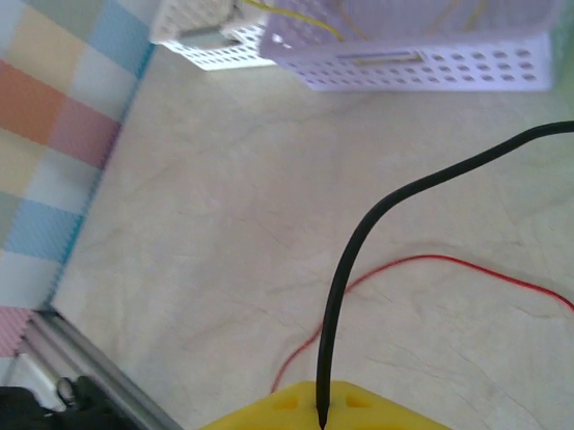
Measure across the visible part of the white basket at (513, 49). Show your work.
Actual size ~ 25.0 cm
Opposite edges: (261, 45), (565, 45)
Size in pixels = 565 - 261 = 304 px
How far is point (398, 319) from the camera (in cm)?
32.8
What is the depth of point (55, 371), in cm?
59.1
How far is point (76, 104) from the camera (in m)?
0.650
